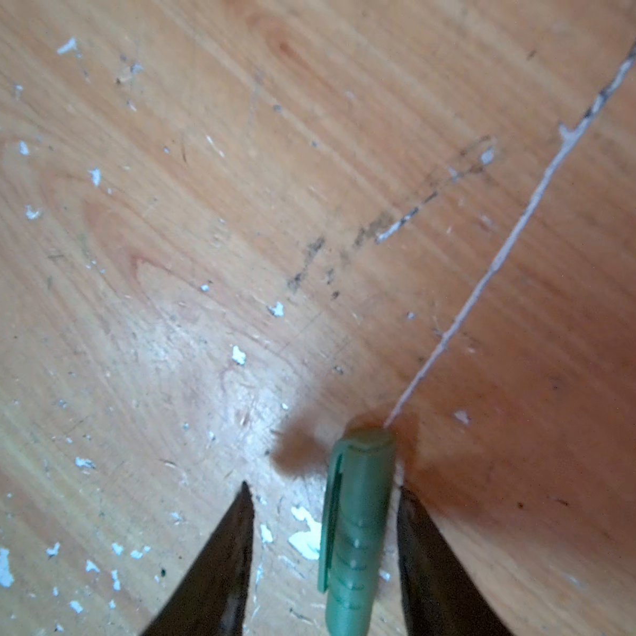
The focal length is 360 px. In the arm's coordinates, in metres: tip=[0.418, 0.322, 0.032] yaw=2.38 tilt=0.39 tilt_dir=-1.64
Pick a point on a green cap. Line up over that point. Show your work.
Green cap: at (356, 529)
Going straight down, the gripper lands at: (325, 499)
Gap right in the picture ≈ 0.010 m
Gap up in the picture ≈ -0.003 m
Picture right, in the arm's axes = (cos(yaw), sin(yaw)) = (cos(2.38), sin(2.38)) = (-0.724, 0.690)
Picture up, in the arm's axes = (-sin(yaw), cos(yaw)) = (-0.690, -0.724)
Move = gap right · picture right + gap up · picture up = 0.010 · (-0.724, 0.690) + (-0.003) · (-0.690, -0.724) = (-0.005, 0.009) m
Target = tip + move = (0.418, 0.322) + (-0.005, 0.009) = (0.413, 0.331) m
Distance to move = √((-0.005)² + 0.009²) = 0.010 m
Lined up already (within 0.02 m)? 0.010 < 0.02, so yes
